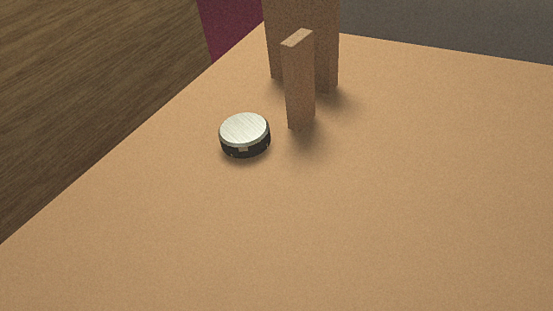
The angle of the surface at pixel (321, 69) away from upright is 0 deg.
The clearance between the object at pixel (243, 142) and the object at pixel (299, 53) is 1.4 inches.
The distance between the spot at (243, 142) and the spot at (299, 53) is 6.2 inches.
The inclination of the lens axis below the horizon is 45 deg.
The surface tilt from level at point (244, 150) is 89 deg.
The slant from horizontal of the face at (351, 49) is 0 deg.
